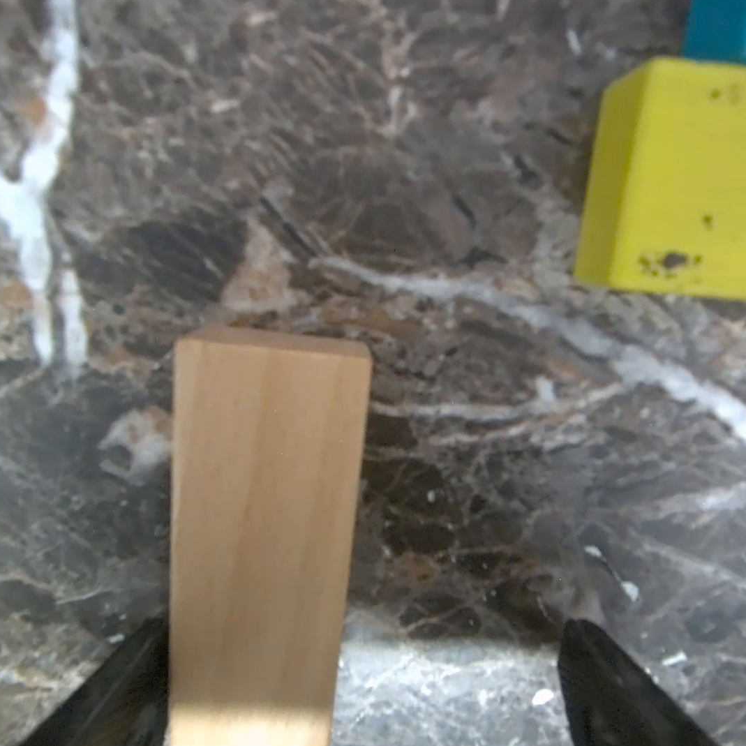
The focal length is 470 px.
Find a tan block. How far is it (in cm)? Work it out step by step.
Pixel: (263, 542)
Endpoints: (170, 551), (351, 555)
Size in the image = sqrt((351 - 170)**2 + (555 - 551)**2) = 181 px
True size ~ 2.9 cm
Distance from the camera = focal length * true size / size in the image = 470 * 2.9 / 181 = 7.5 cm
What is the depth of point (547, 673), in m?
0.10
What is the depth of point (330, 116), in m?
0.08
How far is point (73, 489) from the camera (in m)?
0.09
